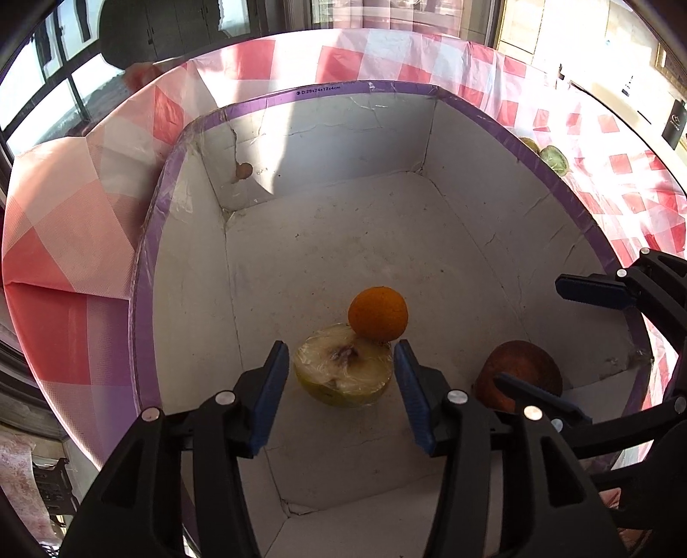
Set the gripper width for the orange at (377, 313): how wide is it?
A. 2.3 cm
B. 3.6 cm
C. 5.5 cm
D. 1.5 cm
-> B
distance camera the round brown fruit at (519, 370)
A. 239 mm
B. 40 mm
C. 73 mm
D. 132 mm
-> D
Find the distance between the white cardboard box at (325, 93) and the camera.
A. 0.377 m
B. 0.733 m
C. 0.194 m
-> C
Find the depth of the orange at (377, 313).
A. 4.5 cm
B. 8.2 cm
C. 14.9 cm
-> C
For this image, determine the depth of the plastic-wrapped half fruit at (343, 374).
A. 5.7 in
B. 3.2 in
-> A
